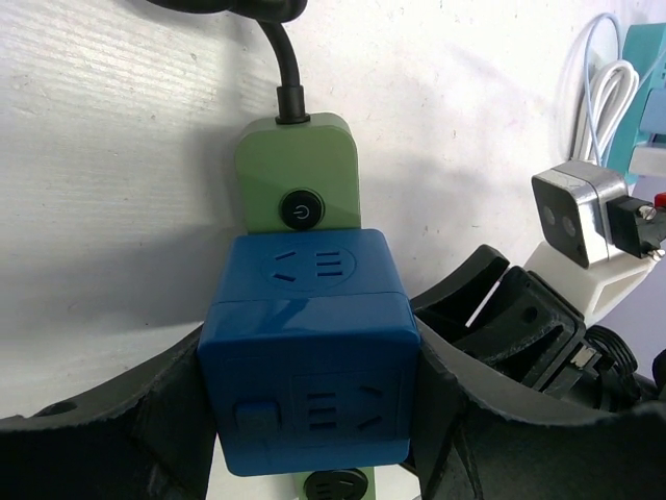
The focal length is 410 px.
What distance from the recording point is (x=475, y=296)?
22.4cm

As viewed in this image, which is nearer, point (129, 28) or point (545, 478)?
point (545, 478)

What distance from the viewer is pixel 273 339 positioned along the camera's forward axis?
10.4 cm

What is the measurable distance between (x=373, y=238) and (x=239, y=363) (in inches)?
2.78

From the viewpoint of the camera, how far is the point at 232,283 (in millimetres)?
127

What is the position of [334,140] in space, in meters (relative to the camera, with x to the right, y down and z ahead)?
(-0.002, -0.041, 0.148)

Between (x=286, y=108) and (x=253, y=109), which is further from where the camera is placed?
(x=253, y=109)

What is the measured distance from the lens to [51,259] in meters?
0.14

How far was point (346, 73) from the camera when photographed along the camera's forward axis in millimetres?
196

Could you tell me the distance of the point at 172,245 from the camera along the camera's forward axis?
0.545ft

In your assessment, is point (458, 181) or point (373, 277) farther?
point (458, 181)

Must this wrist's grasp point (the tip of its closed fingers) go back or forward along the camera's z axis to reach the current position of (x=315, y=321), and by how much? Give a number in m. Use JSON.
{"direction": "back", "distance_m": 0.040}

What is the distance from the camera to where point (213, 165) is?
168 millimetres

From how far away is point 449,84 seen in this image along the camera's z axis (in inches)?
9.71

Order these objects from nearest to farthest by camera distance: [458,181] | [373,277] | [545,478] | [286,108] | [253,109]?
1. [545,478]
2. [373,277]
3. [286,108]
4. [253,109]
5. [458,181]

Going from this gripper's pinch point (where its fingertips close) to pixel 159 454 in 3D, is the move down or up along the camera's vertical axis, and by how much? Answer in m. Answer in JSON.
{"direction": "down", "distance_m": 0.017}

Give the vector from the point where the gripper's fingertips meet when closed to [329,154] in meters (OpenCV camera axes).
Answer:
(0.004, -0.061, 0.001)

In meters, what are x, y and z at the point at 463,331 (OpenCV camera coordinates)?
(0.070, 0.044, 0.228)

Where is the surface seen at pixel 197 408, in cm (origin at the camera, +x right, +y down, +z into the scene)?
(-3.7, 4.1, 10.6)

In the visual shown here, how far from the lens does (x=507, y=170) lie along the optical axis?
0.32 m

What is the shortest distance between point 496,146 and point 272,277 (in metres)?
0.24

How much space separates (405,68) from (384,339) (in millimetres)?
169

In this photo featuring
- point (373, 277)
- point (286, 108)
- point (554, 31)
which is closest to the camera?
point (373, 277)

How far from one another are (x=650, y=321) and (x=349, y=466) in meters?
0.66

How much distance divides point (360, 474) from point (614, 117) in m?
0.37

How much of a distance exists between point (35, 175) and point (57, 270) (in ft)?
0.11

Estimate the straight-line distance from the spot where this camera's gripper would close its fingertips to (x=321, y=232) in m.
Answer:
0.03
